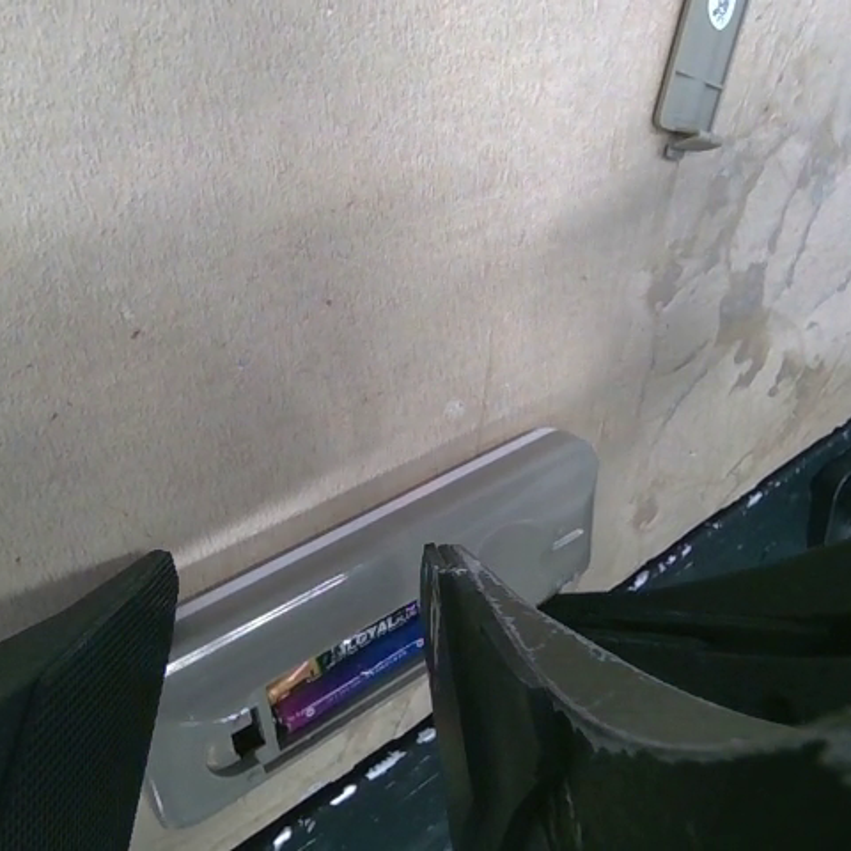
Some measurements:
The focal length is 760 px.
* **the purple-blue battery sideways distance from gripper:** 0.4 inches to the right
